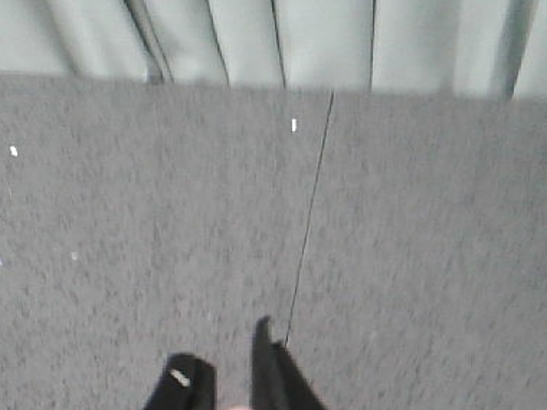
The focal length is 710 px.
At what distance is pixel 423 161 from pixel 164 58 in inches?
9.17

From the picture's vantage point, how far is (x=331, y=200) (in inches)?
20.10

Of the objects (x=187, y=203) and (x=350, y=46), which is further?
(x=350, y=46)

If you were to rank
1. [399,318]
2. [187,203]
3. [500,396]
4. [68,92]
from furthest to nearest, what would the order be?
1. [68,92]
2. [187,203]
3. [399,318]
4. [500,396]

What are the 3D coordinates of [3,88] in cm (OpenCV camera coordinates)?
(-24.3, -10.5, 62.4)

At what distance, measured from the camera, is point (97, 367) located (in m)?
0.420

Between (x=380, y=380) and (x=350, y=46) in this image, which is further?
(x=350, y=46)

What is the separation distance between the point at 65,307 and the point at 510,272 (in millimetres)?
284

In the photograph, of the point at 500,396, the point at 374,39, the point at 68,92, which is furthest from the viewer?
the point at 68,92

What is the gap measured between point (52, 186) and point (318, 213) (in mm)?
205

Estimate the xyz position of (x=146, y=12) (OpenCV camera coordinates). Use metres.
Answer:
(-0.102, -0.155, 0.564)

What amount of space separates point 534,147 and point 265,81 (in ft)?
0.707

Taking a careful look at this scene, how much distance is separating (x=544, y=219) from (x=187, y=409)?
442mm

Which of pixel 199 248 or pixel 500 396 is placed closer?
pixel 500 396

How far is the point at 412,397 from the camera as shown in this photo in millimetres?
400

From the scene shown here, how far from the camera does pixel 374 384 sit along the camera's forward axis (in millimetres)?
407

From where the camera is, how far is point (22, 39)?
608 mm

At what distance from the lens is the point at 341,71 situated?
0.583 metres

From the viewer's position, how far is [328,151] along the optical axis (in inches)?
21.50

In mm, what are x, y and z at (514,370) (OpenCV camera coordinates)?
(134, 93, 410)

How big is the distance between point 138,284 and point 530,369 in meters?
0.241

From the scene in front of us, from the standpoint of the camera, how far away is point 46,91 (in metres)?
0.619

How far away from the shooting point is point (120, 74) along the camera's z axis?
0.619 metres
